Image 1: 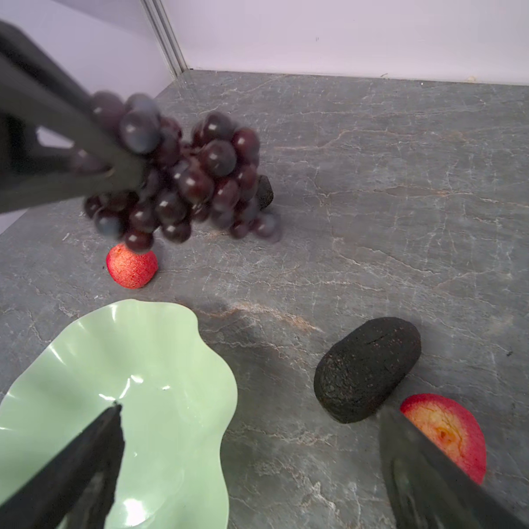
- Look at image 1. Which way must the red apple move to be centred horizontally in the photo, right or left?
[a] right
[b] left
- b
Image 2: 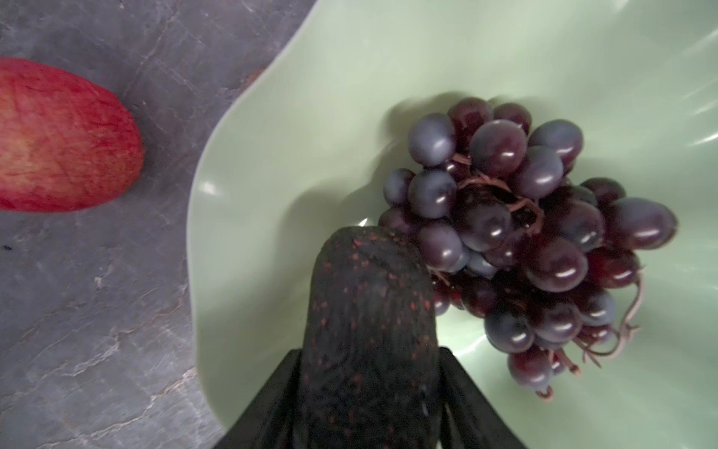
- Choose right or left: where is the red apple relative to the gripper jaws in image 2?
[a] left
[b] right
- a
